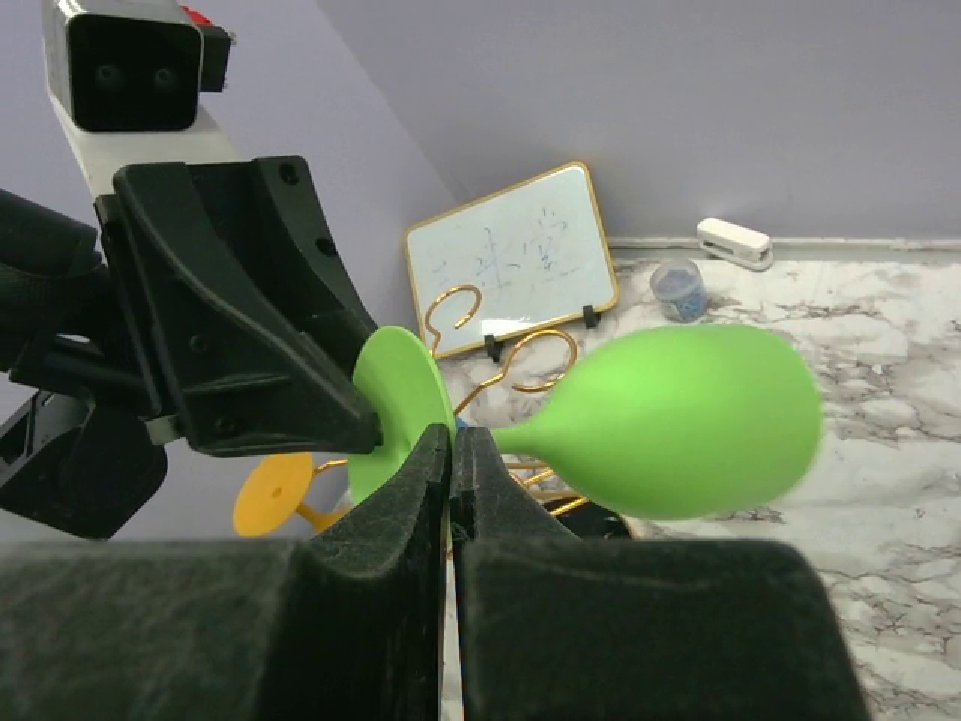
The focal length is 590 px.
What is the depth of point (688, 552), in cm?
3.4
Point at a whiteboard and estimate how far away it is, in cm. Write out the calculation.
Pixel: (529, 244)
Opposite edges: (414, 288), (602, 232)
Size in the image = √((602 - 414)² + (288 - 232)²) = 196 px
Real size ≈ 29.2 cm
Depth = focal length · real size / size in the image = 590 · 29.2 / 196 = 87.9 cm
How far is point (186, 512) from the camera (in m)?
0.713
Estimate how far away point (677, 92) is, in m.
0.649
